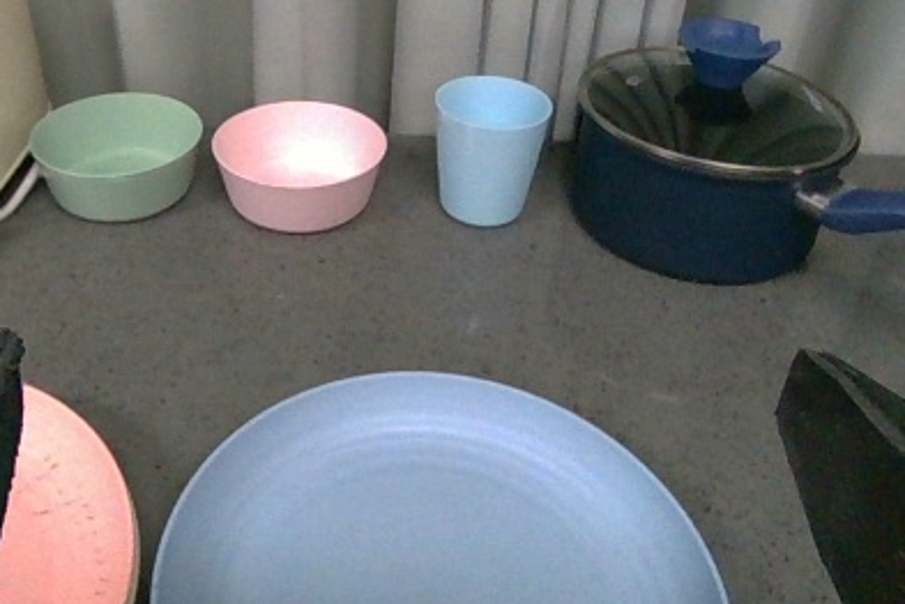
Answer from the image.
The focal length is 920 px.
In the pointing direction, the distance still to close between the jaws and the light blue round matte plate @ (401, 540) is 191 mm.
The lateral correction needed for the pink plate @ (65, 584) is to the left.
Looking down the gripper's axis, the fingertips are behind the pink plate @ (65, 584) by 162 mm.
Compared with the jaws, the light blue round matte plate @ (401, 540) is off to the right.
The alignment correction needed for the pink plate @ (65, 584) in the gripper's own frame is 112 mm to the left and 264 mm down.
